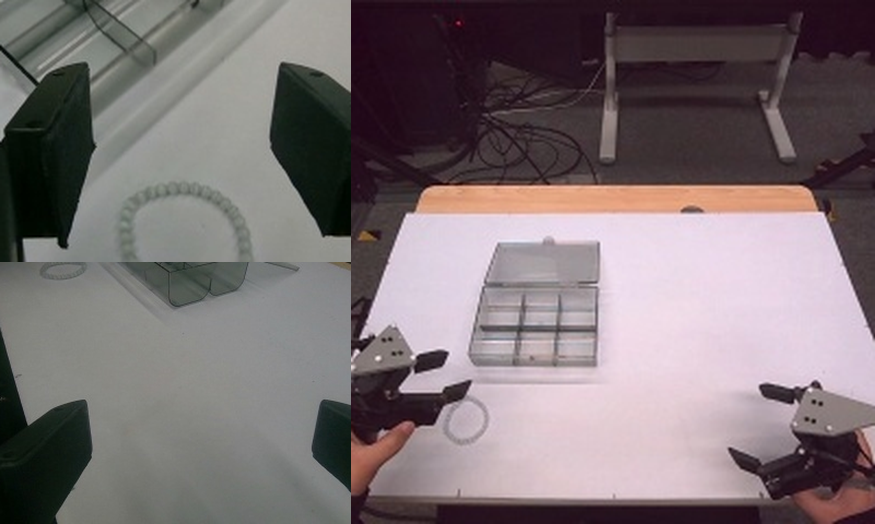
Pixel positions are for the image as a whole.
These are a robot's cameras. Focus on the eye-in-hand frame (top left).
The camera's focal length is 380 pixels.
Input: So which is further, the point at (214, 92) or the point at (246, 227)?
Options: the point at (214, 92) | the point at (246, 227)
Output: the point at (214, 92)
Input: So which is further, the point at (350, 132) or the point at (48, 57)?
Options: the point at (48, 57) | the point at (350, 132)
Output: the point at (48, 57)
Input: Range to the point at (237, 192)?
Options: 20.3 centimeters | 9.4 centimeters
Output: 20.3 centimeters
